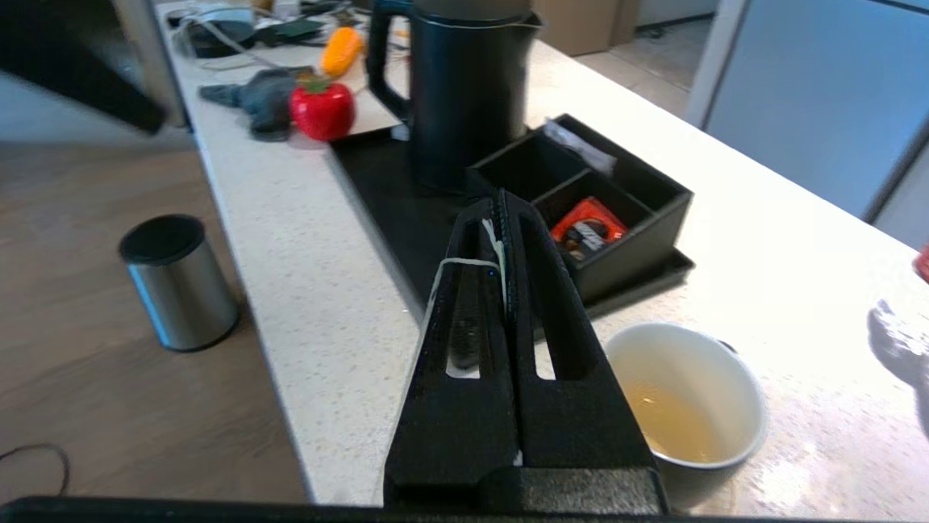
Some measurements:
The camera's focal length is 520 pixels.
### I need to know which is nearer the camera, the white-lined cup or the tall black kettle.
The white-lined cup.

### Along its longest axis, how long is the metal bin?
About 392 millimeters.

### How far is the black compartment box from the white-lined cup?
About 194 millimeters.

